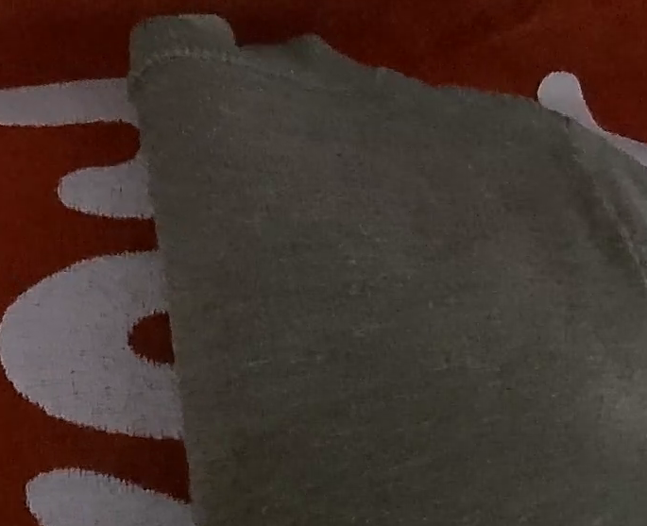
I'd like the distance from the camera to the spot at pixel (330, 314). 14.5 cm.
So how far away from us is the spot at pixel (452, 441) in this picture? 13.7 cm.
Is it more than 9 cm from the camera to the spot at pixel (306, 178)? Yes.
Please tell me whether the spot at pixel (349, 144) or the spot at pixel (281, 417) is farther from the camera. The spot at pixel (349, 144).
What's the z-distance of the spot at pixel (122, 41) from the camera? 20.7 cm.
